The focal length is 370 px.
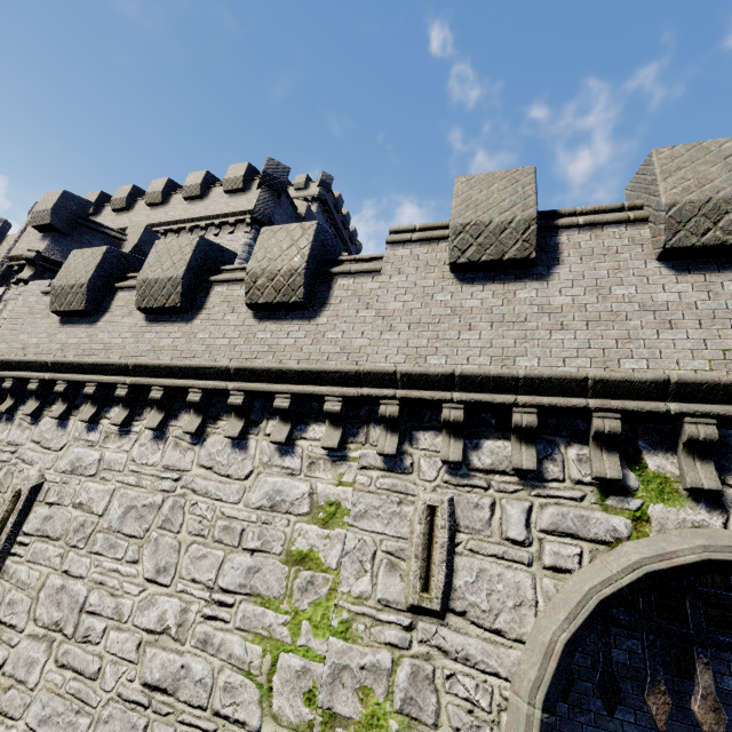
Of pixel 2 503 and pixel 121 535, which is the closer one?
pixel 121 535

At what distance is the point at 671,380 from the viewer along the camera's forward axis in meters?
4.67

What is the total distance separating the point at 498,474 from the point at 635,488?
1677 mm

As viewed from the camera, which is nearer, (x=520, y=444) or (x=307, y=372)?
(x=520, y=444)

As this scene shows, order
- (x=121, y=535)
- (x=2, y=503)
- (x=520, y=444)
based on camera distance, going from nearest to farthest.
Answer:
(x=520, y=444) < (x=121, y=535) < (x=2, y=503)

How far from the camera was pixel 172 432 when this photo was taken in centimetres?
746

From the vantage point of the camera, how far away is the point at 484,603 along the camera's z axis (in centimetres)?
471

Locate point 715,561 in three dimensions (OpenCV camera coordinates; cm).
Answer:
(389, 217, 408)

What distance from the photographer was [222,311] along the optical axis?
25.7 feet

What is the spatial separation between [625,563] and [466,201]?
18.7ft

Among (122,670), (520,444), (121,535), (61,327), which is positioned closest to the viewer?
(520,444)

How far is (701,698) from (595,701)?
2202 millimetres

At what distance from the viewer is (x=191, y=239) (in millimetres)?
8383

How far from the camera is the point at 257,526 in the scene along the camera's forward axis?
6082 mm

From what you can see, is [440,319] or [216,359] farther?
[216,359]

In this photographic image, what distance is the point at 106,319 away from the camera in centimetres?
891

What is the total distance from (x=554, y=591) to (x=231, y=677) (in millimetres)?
4630

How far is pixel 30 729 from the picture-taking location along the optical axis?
5781 mm

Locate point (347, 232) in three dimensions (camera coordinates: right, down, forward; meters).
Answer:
(-2.27, -16.03, 44.03)

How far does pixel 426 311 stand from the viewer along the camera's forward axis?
247 inches

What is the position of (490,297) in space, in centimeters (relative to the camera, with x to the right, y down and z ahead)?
(204, -112, 601)

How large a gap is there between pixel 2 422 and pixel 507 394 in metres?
11.9

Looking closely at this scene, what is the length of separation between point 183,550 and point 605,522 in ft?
21.4
